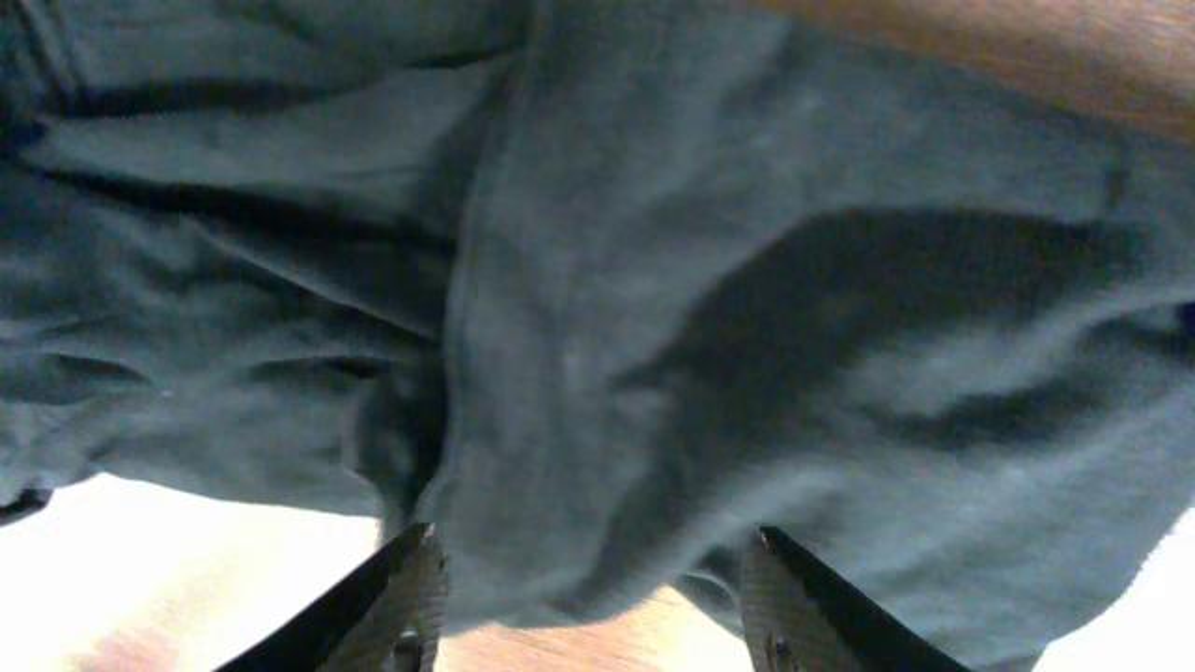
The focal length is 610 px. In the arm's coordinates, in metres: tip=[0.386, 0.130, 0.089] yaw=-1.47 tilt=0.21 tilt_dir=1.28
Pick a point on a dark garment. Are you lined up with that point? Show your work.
Dark garment: pixel (654, 271)
Going straight down, the gripper lands at: (645, 379)
Offset right in the picture ≈ 0.001 m
Offset up in the picture ≈ 0.028 m
Picture right, in the arm's axes = (cos(yaw), sin(yaw)) = (cos(-1.47), sin(-1.47)) = (0.101, -0.995)
Picture up, in the arm's axes = (-sin(yaw), cos(yaw)) = (0.995, 0.101)
Move = offset right × picture right + offset up × picture up = 0.001 × (0.101, -0.995) + 0.028 × (0.995, 0.101) = (0.028, 0.002) m
Goal = tip + move = (0.386, 0.130) + (0.028, 0.002) = (0.414, 0.132) m
Distance to move = √(0.028² + 0.002²) = 0.028 m
Lined up (within 0.02 m)? 0.028 ≥ 0.02, so no
